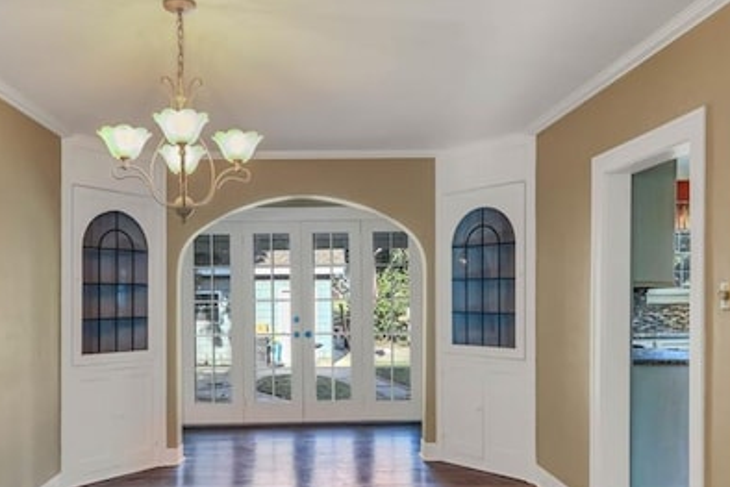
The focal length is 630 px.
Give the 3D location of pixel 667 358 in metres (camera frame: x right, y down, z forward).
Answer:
(1.70, 0.66, 3.63)

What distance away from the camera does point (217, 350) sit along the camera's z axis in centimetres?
627

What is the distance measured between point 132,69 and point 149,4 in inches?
29.4

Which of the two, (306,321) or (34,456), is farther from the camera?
(306,321)

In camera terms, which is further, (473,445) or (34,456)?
(473,445)

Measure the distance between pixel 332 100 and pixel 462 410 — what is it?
2.62 m

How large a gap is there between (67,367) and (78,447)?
1.90ft

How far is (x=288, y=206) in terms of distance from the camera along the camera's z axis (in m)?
6.33

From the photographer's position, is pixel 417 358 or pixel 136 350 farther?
pixel 417 358

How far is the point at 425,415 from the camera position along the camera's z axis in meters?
5.10

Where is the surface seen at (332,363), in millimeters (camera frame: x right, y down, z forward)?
(-340, 1246, 6352)

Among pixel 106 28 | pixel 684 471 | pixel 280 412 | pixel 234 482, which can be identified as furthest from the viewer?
pixel 280 412

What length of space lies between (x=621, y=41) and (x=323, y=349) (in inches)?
165

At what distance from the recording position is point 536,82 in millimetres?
3535

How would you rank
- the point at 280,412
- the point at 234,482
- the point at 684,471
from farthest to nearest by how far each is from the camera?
the point at 280,412
the point at 234,482
the point at 684,471

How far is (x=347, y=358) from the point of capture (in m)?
6.36

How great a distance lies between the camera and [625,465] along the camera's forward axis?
138 inches

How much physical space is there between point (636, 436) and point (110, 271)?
12.0 feet

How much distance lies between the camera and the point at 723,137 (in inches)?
101

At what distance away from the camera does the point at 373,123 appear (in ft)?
13.9

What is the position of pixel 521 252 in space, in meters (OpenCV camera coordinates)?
(1.11, 0.08, 4.60)

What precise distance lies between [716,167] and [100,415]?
158 inches

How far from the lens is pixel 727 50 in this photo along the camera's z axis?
2.57 m
